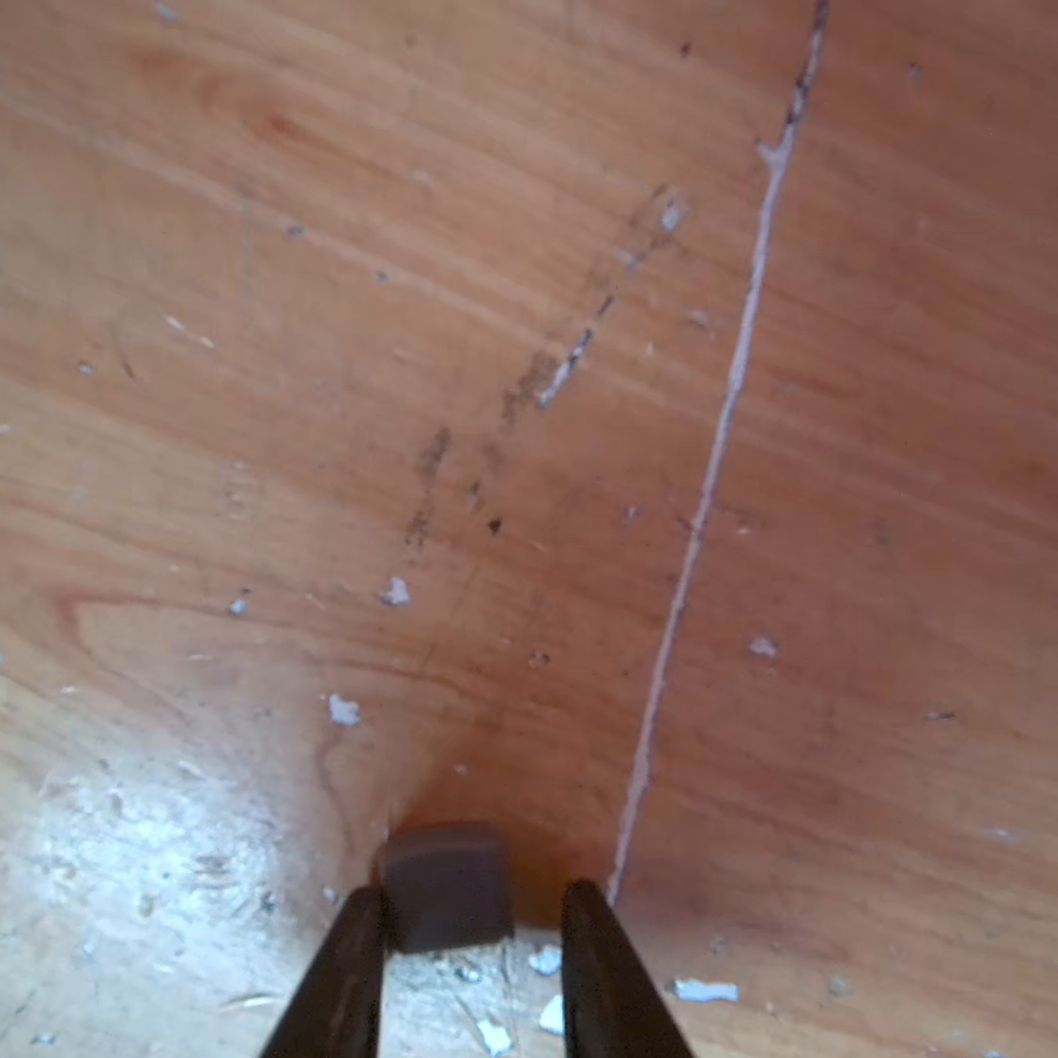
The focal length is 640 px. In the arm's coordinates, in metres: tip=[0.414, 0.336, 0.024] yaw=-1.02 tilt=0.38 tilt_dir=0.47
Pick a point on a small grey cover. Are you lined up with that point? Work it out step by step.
Small grey cover: pixel (448, 882)
Where the gripper would land: (483, 922)
Offset right in the picture ≈ -0.006 m
Offset up in the picture ≈ 0.006 m
Picture right, in the arm's axes = (cos(yaw), sin(yaw)) = (cos(-1.02), sin(-1.02)) = (0.523, -0.852)
Picture up, in the arm's axes = (-sin(yaw), cos(yaw)) = (0.852, 0.523)
Move = offset right · picture right + offset up · picture up = -0.006 · (0.523, -0.852) + 0.006 · (0.852, 0.523) = (0.002, 0.008) m
Goal = tip + move = (0.414, 0.336) + (0.002, 0.008) = (0.416, 0.344) m
Distance to move = √(0.002² + 0.008²) = 0.008 m
Lined up (within 0.02 m)? 0.008 < 0.02, so yes
